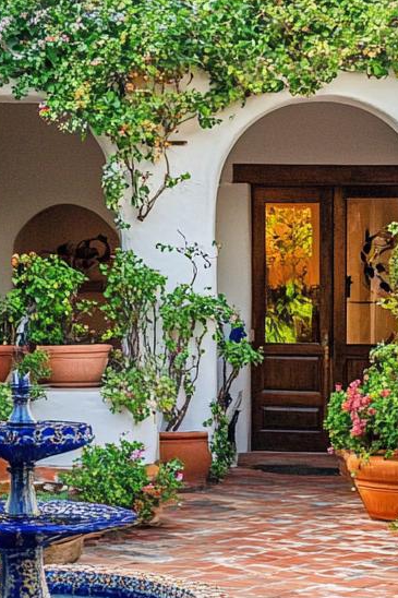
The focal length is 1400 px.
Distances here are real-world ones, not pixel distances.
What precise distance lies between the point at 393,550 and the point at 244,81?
405 cm

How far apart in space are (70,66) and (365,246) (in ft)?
14.7

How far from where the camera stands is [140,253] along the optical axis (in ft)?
37.8

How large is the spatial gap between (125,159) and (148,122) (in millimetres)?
408

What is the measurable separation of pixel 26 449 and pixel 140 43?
595 cm

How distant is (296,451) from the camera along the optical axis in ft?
46.6

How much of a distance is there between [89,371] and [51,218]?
4.16 m

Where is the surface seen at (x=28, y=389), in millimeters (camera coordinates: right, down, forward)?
(-707, 374, 5787)

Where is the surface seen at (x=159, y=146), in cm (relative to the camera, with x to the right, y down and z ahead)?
(-32, -123, 1137)

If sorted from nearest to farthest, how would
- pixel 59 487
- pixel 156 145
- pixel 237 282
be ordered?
1. pixel 59 487
2. pixel 156 145
3. pixel 237 282

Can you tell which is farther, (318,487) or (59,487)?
(318,487)

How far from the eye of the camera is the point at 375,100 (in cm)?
1155

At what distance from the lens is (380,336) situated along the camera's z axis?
14.3 meters

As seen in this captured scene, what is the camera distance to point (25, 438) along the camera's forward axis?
5529 mm

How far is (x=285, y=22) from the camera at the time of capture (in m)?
11.2

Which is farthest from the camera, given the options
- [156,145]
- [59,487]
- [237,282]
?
[237,282]

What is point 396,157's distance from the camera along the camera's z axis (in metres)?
14.1

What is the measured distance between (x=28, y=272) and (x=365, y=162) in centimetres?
453

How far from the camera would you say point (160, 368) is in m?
11.4

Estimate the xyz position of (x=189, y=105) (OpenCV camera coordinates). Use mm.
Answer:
(-81, -1553, 11266)

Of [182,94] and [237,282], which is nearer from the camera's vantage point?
[182,94]

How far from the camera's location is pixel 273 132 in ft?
46.4
